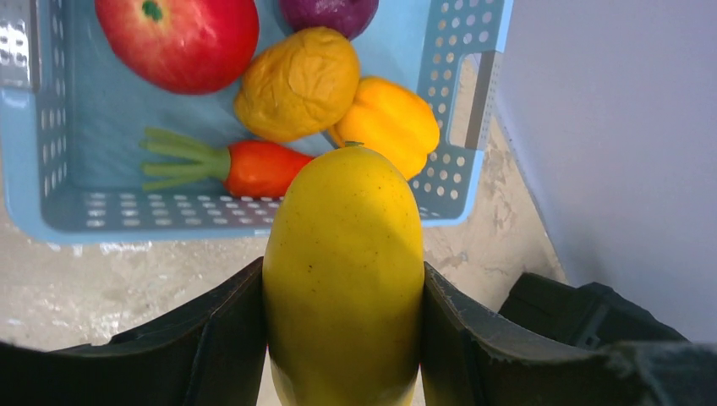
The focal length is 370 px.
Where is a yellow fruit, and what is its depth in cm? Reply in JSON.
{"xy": [344, 249], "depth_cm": 10.0}
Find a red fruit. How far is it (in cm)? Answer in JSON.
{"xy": [183, 41], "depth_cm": 17.4}
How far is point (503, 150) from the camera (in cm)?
46.2
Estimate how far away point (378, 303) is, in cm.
10.2
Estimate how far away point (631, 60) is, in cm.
30.6
